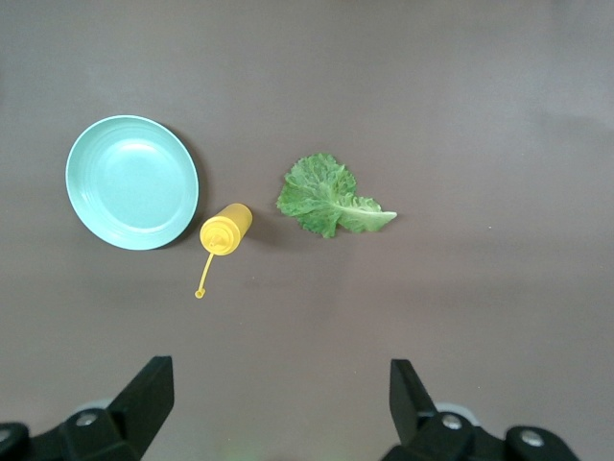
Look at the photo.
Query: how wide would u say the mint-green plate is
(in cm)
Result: Around 19.7 cm.
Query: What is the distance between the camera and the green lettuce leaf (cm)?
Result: Around 55.1 cm.
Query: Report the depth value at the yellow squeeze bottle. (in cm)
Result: Around 43.1 cm.
